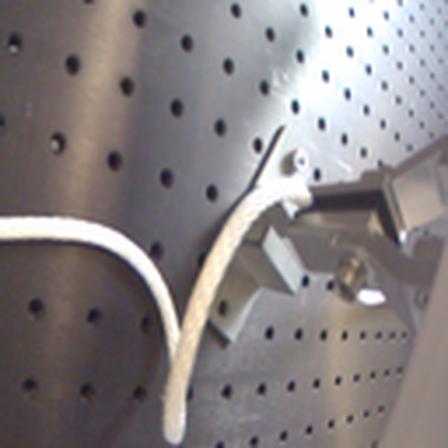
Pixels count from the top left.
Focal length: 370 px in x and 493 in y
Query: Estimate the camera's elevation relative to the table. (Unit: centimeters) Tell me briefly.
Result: The camera is at 14.3 centimetres.
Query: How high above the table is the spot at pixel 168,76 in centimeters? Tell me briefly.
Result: Its height is 0.0 centimetres.
